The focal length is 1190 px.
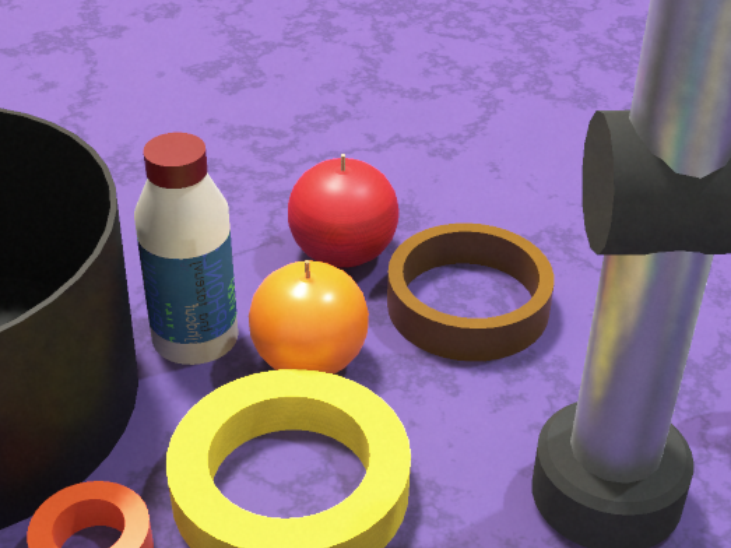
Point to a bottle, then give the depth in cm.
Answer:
(185, 253), 58.7 cm

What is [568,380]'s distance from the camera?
628 millimetres

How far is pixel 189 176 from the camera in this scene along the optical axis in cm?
57.0

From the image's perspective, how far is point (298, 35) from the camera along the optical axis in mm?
918

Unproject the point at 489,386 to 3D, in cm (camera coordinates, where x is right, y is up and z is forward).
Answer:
(6.6, -5.9, 62.4)

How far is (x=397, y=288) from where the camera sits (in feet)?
2.13

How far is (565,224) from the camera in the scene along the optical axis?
735mm

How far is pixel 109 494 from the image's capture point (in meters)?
0.54

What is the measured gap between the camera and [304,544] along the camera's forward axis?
0.51 m

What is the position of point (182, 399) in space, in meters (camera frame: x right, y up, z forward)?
(-0.095, -0.065, 0.615)

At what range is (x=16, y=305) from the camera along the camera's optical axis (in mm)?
664

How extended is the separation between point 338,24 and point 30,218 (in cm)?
36.4
